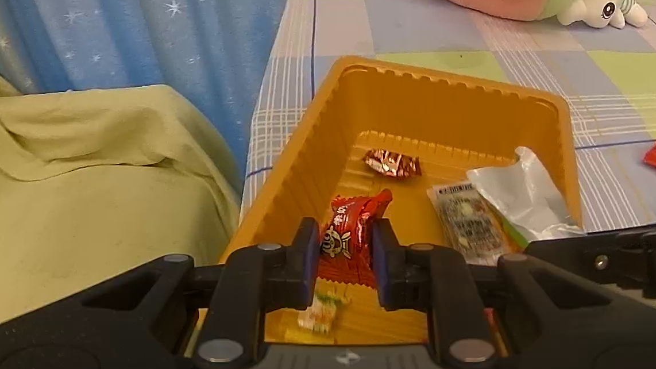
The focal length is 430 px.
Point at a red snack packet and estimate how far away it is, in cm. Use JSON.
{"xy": [352, 229], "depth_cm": 15.1}
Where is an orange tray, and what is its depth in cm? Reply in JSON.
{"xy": [444, 99], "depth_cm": 37.8}
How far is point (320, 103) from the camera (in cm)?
34.6
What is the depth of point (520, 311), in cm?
7.3
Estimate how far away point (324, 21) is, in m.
0.58
